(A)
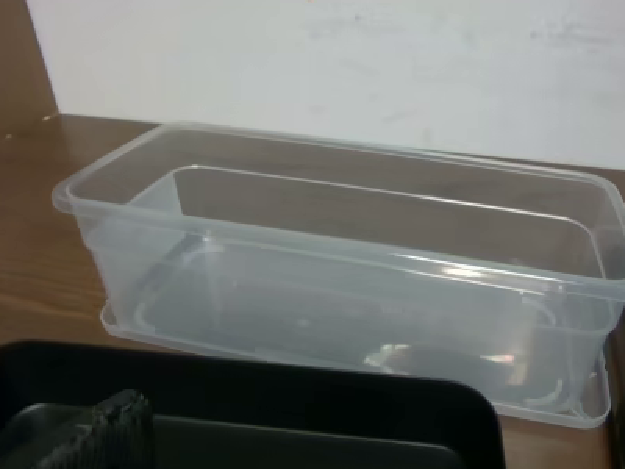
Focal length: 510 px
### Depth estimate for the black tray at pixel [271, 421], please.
Measured from the camera, the black tray at pixel [271, 421] is 28.0cm away.

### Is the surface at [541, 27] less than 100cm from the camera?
yes

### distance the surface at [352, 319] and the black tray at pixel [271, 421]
The distance separating the surface at [352, 319] and the black tray at pixel [271, 421] is roughly 7.0cm.

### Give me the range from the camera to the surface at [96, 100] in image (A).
The estimated depth of the surface at [96, 100] in image (A) from the camera is 71.4cm.

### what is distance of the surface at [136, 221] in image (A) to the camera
The camera depth at the surface at [136, 221] in image (A) is 28.4cm.

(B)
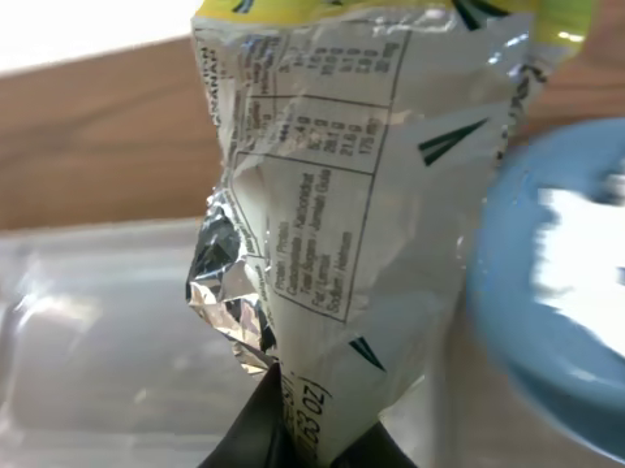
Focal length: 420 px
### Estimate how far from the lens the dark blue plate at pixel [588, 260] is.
The dark blue plate at pixel [588, 260] lies at roughly 28.4cm from the camera.

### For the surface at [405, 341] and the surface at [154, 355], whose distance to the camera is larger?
Of the surface at [405, 341] and the surface at [154, 355], the one with the larger depth is the surface at [154, 355].

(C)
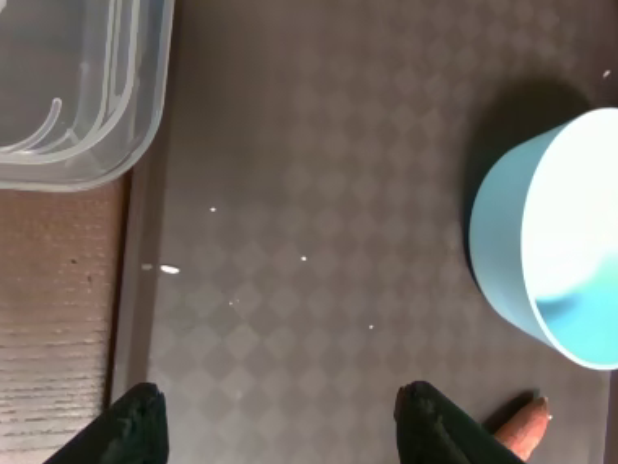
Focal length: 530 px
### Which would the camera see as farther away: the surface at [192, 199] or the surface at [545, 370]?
For the surface at [192, 199] versus the surface at [545, 370], the deeper object is the surface at [545, 370].

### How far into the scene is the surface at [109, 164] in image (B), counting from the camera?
The camera is separated from the surface at [109, 164] in image (B) by 37.8cm.

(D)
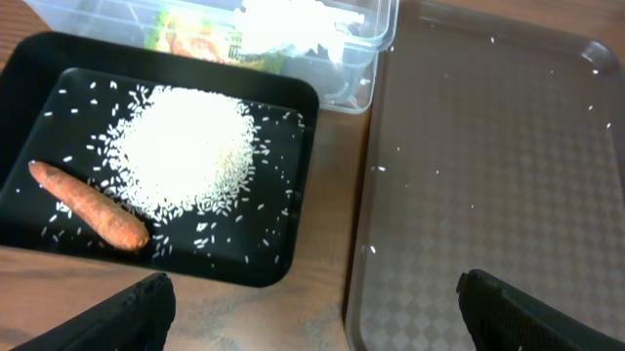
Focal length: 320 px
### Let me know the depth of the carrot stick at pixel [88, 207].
The distance between the lens and the carrot stick at pixel [88, 207] is 25.6cm.

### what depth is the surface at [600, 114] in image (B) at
The camera is separated from the surface at [600, 114] in image (B) by 32.7cm.

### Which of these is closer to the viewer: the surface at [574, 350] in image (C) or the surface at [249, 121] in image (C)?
Of the surface at [574, 350] in image (C) and the surface at [249, 121] in image (C), nearest the camera position is the surface at [249, 121] in image (C).

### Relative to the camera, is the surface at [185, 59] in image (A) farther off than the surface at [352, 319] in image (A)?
yes

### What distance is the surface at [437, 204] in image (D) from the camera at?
The distance from the camera to the surface at [437, 204] in image (D) is 31.2cm.

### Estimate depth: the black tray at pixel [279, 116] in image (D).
Seen from the camera, the black tray at pixel [279, 116] in image (D) lies at a depth of 32.4cm.

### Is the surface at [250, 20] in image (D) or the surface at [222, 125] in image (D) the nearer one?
Weighing the surface at [250, 20] in image (D) against the surface at [222, 125] in image (D) for camera distance, the nearer is the surface at [250, 20] in image (D).

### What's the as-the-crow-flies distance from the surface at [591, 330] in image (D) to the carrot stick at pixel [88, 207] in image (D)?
Measured point to point, the surface at [591, 330] in image (D) and the carrot stick at pixel [88, 207] in image (D) are 30.7cm apart.

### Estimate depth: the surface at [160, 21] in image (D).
The distance from the camera to the surface at [160, 21] in image (D) is 27.0cm.

